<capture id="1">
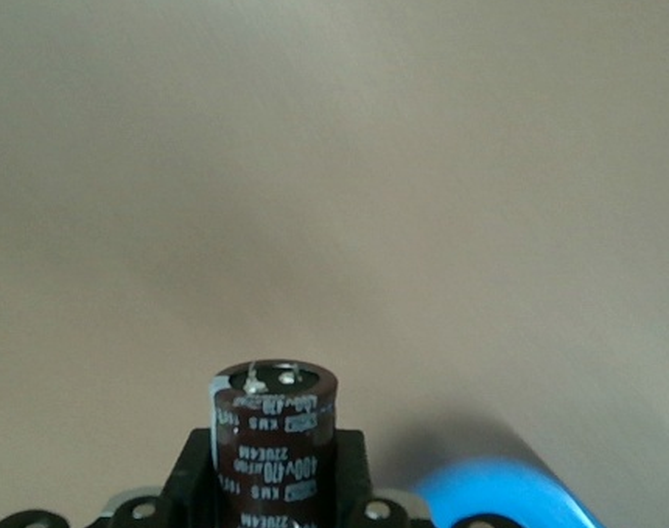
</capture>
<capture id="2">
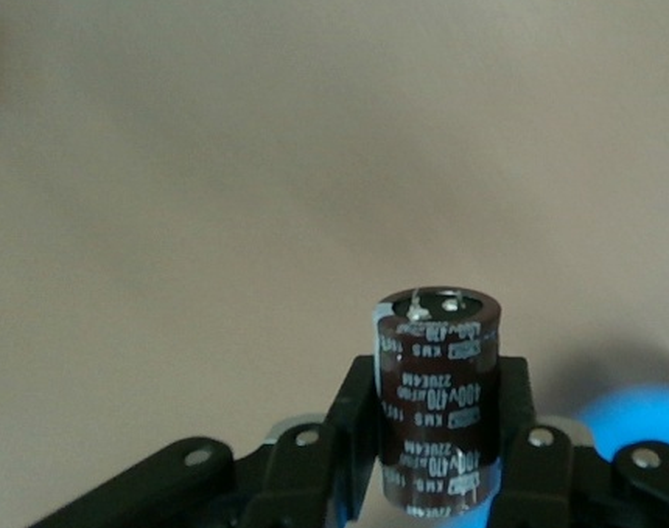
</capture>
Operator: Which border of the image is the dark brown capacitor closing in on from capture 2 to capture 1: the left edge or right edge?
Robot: left edge
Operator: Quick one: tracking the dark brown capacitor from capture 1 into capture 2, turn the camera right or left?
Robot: right
